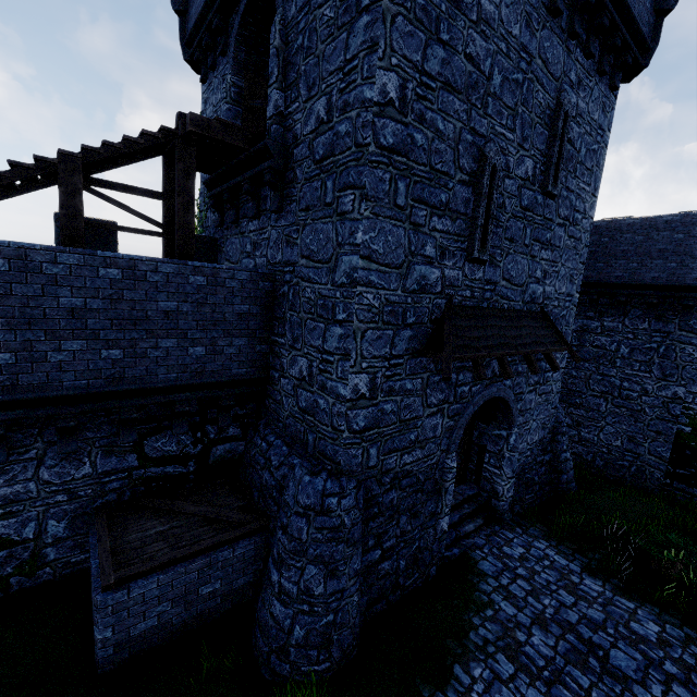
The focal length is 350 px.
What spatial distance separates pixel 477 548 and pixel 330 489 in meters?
5.59

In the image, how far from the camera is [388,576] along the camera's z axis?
24.0ft

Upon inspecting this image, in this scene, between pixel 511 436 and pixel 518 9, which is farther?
pixel 511 436

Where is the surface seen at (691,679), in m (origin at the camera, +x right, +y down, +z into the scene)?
(6.19, 5.97, 6.30)

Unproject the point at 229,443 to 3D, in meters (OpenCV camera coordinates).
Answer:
(-3.04, 2.43, 8.88)

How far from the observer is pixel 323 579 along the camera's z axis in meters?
6.02

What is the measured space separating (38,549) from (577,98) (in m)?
16.3

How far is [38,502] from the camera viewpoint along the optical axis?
6707 millimetres

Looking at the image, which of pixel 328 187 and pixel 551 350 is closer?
pixel 328 187

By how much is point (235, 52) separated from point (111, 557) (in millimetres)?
12506

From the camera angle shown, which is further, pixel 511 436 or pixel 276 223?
pixel 511 436

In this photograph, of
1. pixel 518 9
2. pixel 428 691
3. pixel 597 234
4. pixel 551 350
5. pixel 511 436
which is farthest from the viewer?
pixel 597 234

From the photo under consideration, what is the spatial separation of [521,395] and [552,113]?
7.46m

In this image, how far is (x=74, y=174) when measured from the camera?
257 inches

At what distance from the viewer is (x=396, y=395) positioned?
7.04 m

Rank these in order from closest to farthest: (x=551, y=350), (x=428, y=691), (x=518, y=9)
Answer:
(x=428, y=691) < (x=518, y=9) < (x=551, y=350)

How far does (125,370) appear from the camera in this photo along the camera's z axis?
675 centimetres

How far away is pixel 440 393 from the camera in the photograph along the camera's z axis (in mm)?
7938

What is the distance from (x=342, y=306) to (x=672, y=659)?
914 centimetres

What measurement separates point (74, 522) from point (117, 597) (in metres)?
2.46

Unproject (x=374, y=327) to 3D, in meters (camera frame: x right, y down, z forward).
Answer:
(0.46, -0.38, 6.32)

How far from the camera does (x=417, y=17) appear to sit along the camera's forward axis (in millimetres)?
5648

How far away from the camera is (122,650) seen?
229 inches
